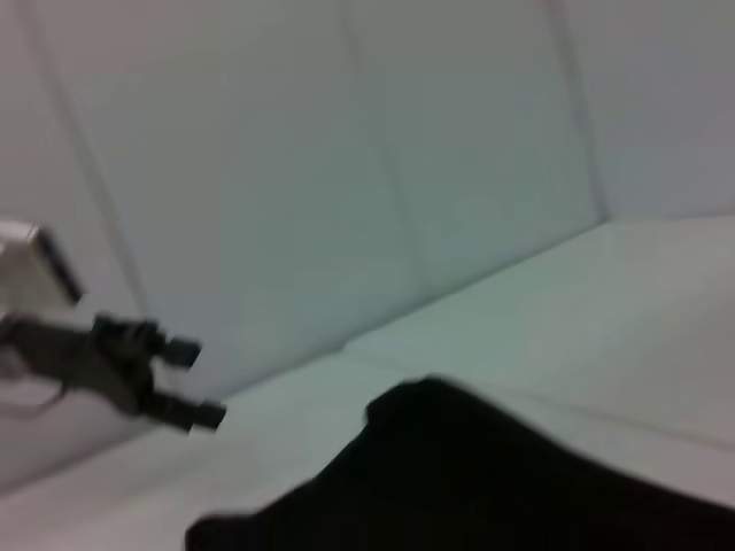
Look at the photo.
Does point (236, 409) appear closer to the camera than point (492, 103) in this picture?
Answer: Yes.
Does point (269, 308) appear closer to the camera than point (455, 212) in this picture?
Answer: Yes.
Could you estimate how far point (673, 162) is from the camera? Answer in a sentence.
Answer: The depth of point (673, 162) is 108.1 centimeters.
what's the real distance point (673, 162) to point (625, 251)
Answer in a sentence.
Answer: Point (673, 162) and point (625, 251) sit about 18.1 centimeters from each other.
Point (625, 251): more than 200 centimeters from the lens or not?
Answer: No.
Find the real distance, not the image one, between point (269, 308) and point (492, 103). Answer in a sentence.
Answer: Point (269, 308) and point (492, 103) are 48.0 centimeters apart.
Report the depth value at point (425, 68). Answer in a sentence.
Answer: Relative to the camera, point (425, 68) sits at a depth of 100.5 centimeters.
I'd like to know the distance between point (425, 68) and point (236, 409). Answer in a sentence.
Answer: A straight line from point (425, 68) to point (236, 409) would be 54.8 centimeters long.
